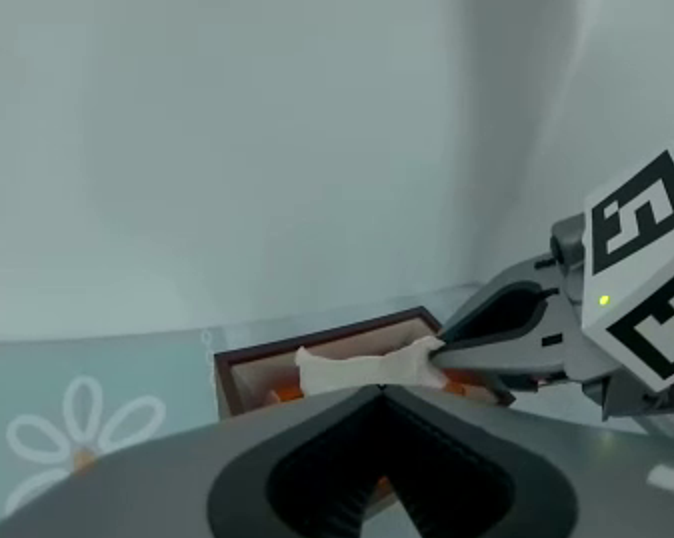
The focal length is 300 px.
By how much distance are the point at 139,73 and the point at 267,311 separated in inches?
10.57

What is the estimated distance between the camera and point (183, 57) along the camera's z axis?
0.613 feet

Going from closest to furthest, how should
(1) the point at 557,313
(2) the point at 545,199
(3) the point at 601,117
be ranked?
(1) the point at 557,313 < (3) the point at 601,117 < (2) the point at 545,199

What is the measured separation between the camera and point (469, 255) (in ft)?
1.621

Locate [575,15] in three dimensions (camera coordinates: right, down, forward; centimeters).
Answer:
(35.6, -39.9, 28.5)

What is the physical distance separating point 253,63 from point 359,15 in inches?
4.05

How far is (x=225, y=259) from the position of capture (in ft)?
0.990

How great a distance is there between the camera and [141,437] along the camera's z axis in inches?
8.53

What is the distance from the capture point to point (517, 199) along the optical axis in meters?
0.470

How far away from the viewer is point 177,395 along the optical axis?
257mm

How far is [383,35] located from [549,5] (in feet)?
0.942

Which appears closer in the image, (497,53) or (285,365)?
(285,365)

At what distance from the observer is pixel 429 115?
30.4 cm

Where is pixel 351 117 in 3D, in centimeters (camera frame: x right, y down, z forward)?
(1.0, -14.7, 27.1)

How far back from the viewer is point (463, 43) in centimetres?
26.3

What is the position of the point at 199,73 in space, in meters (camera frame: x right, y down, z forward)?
(-0.110, -0.145, 0.199)

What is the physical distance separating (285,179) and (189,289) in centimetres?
14.7

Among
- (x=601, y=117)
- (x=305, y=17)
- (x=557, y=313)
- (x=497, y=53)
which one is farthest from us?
(x=601, y=117)

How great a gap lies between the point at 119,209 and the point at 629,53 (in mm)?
678

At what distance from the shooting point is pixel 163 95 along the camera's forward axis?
19.7 centimetres

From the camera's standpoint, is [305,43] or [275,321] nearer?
[305,43]

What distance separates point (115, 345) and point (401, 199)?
355mm

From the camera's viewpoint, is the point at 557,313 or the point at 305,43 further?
the point at 305,43
